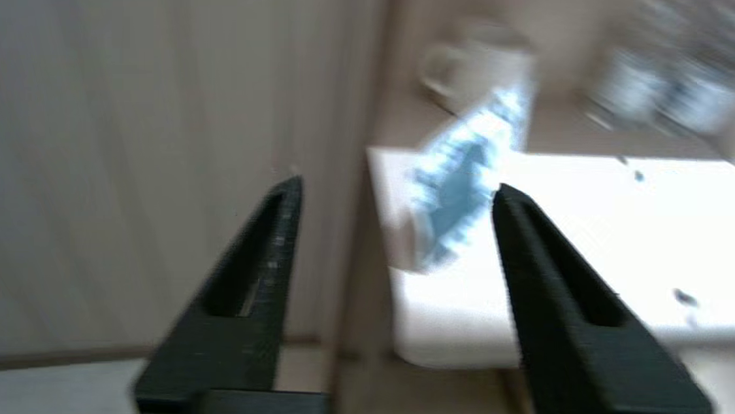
From the look of it, pixel (468, 195) is 36 centimetres from the camera.
From the look of it, pixel (44, 374) is 100 centimetres from the camera.
From the look of it, pixel (417, 304) is 33 centimetres from the camera.
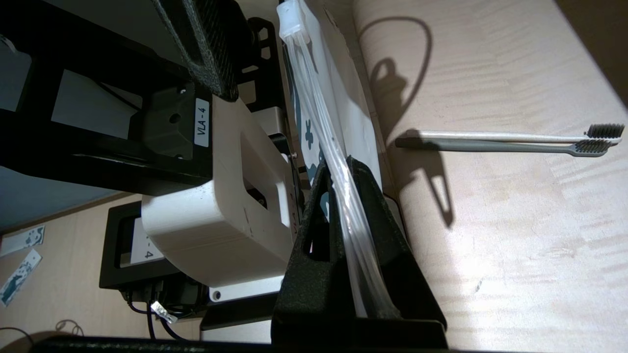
From the look of it, pixel (206, 73) is 9 centimetres from the camera.
From the look of it, pixel (277, 202) is 41 centimetres from the camera.
From the look of it, pixel (427, 215) is 30 centimetres from the camera.
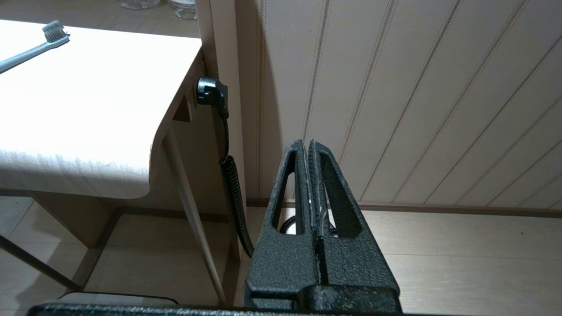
From the look of it, pixel (355, 163) is 94 centimetres from the camera.
From the look of it, pixel (171, 283) is 94 centimetres from the camera.
From the look of it, pixel (135, 230) is 104 centimetres from the camera.
